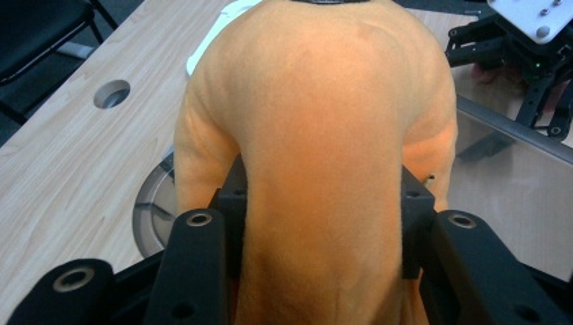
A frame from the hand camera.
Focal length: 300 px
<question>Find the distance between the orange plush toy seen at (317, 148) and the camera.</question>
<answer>around 6.9 centimetres</answer>
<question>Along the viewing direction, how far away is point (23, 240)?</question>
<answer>around 29.1 centimetres</answer>
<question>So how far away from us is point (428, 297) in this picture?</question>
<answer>around 7.1 centimetres</answer>
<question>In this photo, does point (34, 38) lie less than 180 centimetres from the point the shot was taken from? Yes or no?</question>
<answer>yes</answer>
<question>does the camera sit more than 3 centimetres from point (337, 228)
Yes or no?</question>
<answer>yes</answer>
